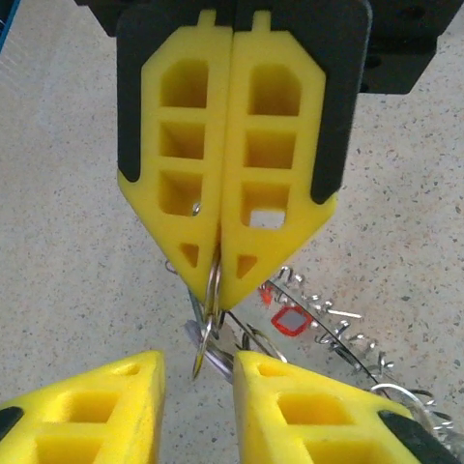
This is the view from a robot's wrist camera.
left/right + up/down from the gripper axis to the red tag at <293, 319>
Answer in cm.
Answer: Shift 7.3 centimeters right and 12.0 centimeters down.
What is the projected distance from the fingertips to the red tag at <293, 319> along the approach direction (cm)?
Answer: Looks like 16.2 centimeters.
